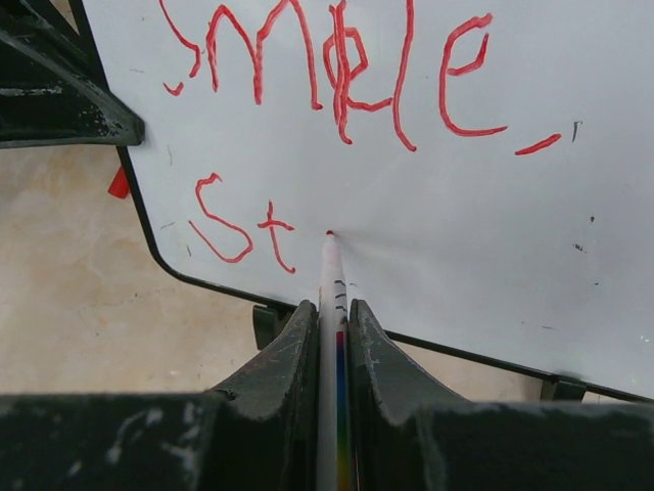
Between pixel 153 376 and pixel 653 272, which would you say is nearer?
pixel 653 272

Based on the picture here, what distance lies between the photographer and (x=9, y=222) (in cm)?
32.9

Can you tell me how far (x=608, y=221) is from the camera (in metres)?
0.154

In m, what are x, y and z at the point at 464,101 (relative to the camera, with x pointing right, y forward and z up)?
(0.047, 0.147, 0.049)

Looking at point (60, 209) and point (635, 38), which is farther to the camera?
point (60, 209)

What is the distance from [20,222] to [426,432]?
37.4 centimetres

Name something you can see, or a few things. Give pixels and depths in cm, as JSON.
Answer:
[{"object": "white marker", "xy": [330, 277], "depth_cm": 15.7}, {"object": "board", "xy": [581, 205], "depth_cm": 15.5}]

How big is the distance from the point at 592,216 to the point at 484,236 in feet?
0.129

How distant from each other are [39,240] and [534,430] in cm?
36.2

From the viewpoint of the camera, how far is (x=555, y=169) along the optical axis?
0.493 feet

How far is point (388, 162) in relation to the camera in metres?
0.172

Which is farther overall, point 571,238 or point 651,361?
point 651,361

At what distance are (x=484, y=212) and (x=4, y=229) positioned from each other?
0.334m

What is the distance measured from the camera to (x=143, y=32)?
174 mm

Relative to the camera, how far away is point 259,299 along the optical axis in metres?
0.252

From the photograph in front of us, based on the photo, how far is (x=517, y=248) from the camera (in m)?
0.174

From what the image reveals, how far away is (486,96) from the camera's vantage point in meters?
0.144

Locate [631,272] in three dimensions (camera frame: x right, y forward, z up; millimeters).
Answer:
(118, 163, -10)
